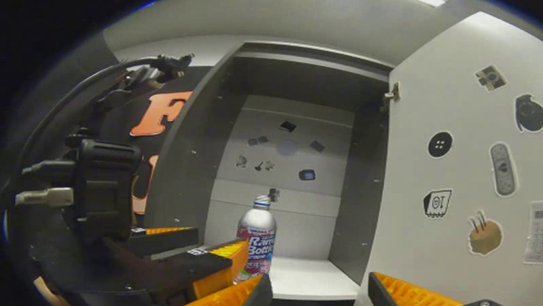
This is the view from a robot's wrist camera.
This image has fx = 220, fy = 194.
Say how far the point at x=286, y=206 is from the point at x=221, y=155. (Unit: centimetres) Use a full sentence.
The distance of the point at x=286, y=206 from the point at x=221, y=155 is about 28.6 cm.
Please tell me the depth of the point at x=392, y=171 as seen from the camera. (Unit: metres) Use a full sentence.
Relative to the camera, the point at x=392, y=171 sits at a depth of 0.341 m.
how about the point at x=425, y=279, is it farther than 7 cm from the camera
yes
